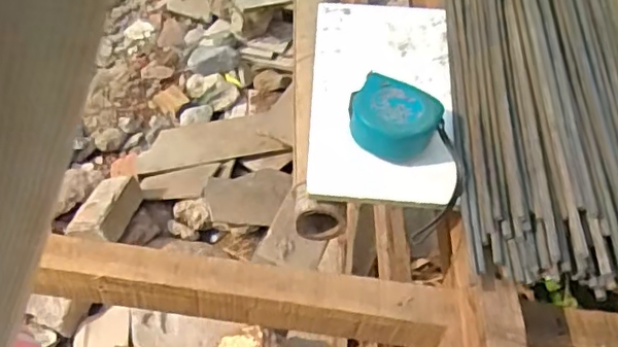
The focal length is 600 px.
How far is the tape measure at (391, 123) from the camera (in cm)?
56.0
